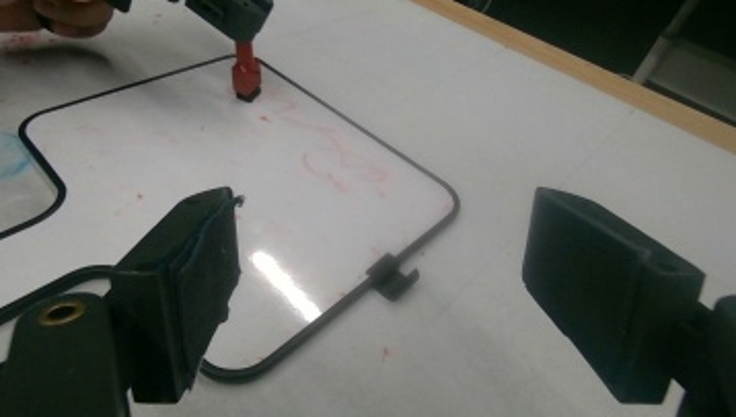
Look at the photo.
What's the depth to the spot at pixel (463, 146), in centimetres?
29.1 cm

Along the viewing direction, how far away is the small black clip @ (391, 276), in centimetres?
20.3 cm

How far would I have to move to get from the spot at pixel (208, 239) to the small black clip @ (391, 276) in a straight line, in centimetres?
13.2 cm

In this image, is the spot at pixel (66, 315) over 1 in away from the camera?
yes

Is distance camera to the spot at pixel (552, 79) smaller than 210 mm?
no

